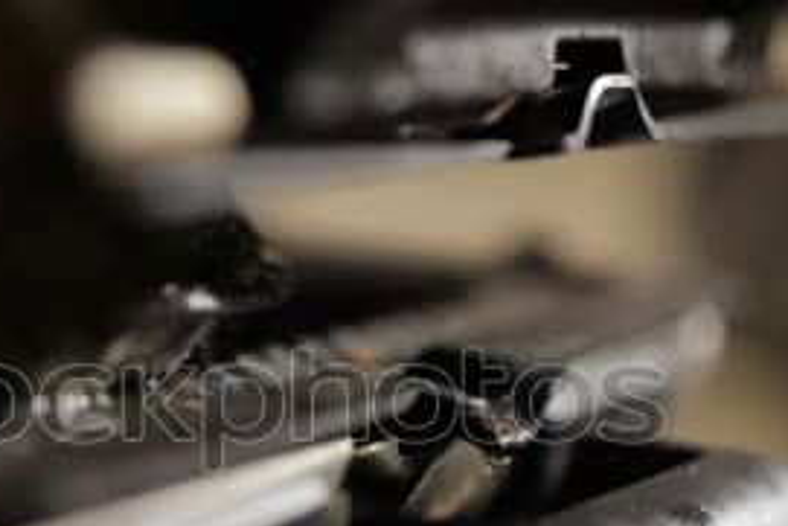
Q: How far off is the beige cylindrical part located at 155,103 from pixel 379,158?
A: About 1.1 inches
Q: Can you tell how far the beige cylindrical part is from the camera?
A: About 11.7 inches
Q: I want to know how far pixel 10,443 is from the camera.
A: About 11.0 inches
